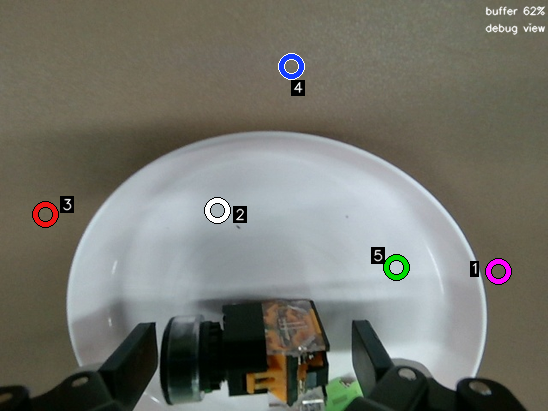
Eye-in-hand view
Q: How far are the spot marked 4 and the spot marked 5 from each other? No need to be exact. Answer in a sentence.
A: Taking depth into account, the spot marked 4 and the spot marked 5 are 10cm apart.
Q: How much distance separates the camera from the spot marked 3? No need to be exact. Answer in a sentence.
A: Looking through the camera, the spot marked 3 is about 16cm away.
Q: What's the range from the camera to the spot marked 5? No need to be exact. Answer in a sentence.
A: The spot marked 5 has a depth from the camera of 15cm.
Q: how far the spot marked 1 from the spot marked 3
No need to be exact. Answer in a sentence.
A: In the real scene, the spot marked 1 and the spot marked 3 are separated by 22cm, point to point.
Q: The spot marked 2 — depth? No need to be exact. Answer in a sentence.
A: From the viewpoint of this photo, the spot marked 2 is 15cm away.
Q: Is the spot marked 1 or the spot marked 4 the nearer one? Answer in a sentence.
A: Comparing the spot marked 1 with the spot marked 4, the nearer to the camera is the spot marked 4.
